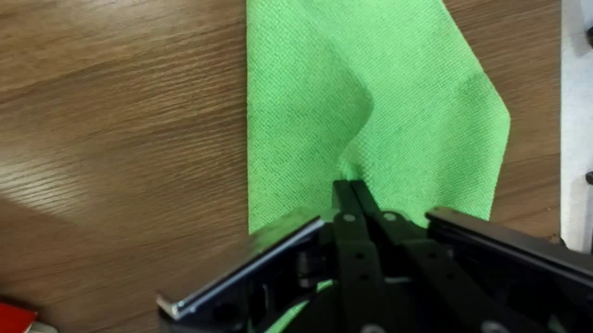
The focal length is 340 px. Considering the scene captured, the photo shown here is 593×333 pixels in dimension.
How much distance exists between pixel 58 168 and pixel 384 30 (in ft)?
0.769

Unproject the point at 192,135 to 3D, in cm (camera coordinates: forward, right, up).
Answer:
(23.3, -7.2, 2.2)

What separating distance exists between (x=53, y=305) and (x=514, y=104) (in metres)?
0.379

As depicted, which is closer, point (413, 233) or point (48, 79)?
point (413, 233)

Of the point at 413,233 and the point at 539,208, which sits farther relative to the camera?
the point at 539,208

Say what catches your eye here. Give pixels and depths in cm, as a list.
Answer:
- towel (417, 116): 22.8 cm

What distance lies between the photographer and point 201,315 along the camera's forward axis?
86 mm

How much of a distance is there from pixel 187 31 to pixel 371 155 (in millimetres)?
142

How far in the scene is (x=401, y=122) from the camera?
8.98 inches

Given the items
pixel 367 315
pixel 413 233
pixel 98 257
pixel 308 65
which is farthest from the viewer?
pixel 98 257

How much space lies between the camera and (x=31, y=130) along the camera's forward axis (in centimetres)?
22.2

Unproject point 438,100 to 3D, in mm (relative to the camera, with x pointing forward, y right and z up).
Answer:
(224, 93, 45)

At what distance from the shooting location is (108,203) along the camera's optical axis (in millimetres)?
245

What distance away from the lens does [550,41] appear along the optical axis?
225 mm

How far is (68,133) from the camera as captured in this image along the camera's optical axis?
0.225 m

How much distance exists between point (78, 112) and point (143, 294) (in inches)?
5.88

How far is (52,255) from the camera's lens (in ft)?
0.840

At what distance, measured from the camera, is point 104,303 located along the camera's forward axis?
27.3cm
